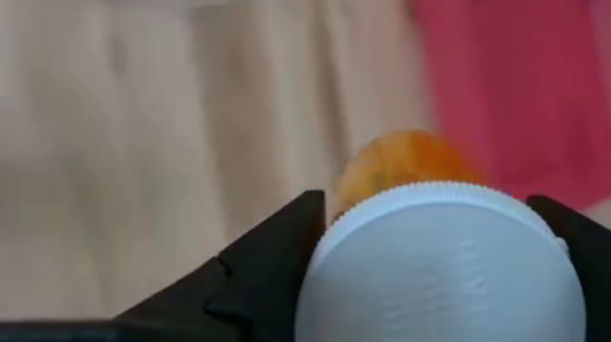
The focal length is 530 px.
The spot at (314, 263) or the spot at (605, 131): which one is farther away from the camera? -> spot at (605, 131)
Give me the range from the camera to the spot at (608, 257). Use mm. Roughly is fine. -> 73
How much distance separates the camera from the spot at (298, 165), in mm? Roughly is fine. -> 339
camera-to-spot at (102, 165) minus camera-to-spot at (398, 262), in mm? Roughly is fine. -> 232
distance camera the spot at (464, 328)
Use mm. Roughly is fine. -> 77
